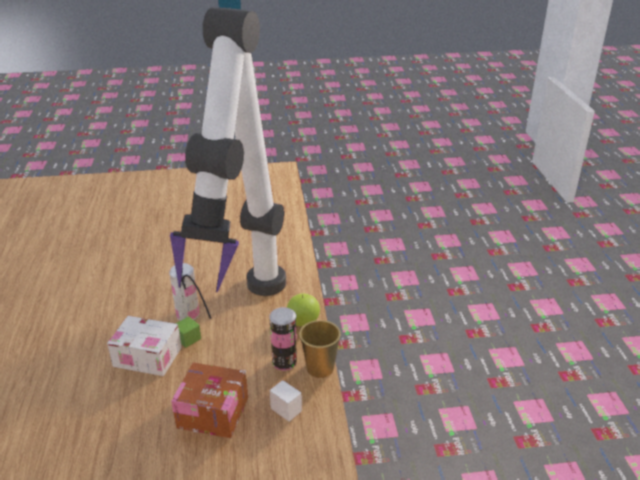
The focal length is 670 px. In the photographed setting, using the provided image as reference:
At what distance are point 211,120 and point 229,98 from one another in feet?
0.170

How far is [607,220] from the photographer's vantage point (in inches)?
139.82

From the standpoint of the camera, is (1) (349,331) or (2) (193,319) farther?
(1) (349,331)

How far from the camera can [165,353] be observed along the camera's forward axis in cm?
138.6

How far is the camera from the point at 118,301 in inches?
63.03

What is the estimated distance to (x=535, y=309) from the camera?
293.8 cm

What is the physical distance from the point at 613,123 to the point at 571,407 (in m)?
2.792

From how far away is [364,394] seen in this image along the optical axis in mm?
2525

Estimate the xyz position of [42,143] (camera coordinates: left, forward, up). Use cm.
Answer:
(182.4, 439.8, 63.4)

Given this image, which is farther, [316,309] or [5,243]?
[5,243]

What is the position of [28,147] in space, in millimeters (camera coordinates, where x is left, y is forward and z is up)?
(1894, 4348, 601)

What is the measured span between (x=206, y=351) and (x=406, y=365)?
4.464 ft

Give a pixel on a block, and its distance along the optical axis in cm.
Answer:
(189, 331), 144.8 cm

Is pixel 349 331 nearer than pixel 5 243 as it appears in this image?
No

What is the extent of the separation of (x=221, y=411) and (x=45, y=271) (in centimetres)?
74.9

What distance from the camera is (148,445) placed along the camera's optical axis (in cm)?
124.3

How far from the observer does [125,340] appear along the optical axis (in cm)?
138.5

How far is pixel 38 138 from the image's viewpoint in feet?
14.644

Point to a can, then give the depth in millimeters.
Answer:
[184, 297], 1491 millimeters
